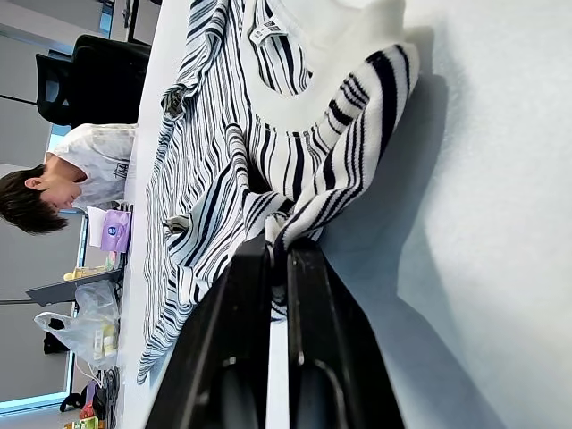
In camera coordinates, the spot at <521, 322> has a depth of 0.07 meters.
The z-distance from the camera to the spot at <422, 288> is 0.08 meters.
The spot at <480, 256> lies at a distance from the spot at <510, 34> of about 0.06 meters.
